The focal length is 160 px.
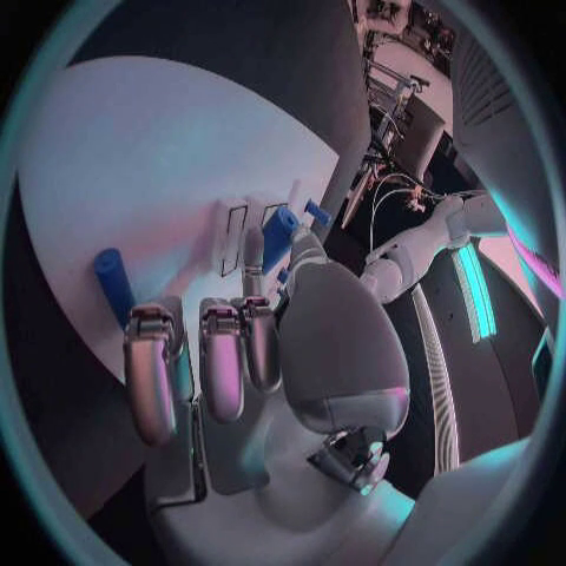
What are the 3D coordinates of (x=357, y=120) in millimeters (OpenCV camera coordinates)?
(175, -286, 255)

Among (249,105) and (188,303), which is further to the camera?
(188,303)

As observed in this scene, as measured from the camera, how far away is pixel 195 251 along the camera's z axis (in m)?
0.111

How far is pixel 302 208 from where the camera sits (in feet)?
0.795

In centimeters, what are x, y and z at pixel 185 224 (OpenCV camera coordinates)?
(-6.2, -3.1, 9.2)

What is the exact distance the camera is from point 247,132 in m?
0.092

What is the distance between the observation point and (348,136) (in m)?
0.259

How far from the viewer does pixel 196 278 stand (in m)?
0.127

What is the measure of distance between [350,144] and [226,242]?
0.364m

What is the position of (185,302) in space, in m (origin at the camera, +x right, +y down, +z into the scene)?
(-0.083, 0.014, 0.127)

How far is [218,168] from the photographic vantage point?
0.091m

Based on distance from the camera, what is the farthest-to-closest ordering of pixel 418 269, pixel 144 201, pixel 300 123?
pixel 418 269 > pixel 300 123 > pixel 144 201

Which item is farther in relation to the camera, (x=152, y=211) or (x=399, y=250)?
(x=399, y=250)

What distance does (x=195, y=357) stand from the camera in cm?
18.7

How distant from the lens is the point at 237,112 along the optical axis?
7.7 cm

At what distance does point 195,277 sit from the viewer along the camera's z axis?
0.408 feet

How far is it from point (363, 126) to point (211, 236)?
45.3 cm

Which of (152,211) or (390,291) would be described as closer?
(152,211)

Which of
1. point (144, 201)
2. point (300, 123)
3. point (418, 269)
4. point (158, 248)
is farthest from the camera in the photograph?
point (418, 269)

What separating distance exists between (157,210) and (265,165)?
95 mm

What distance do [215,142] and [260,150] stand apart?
4.4 centimetres

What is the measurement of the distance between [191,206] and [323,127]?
0.188m
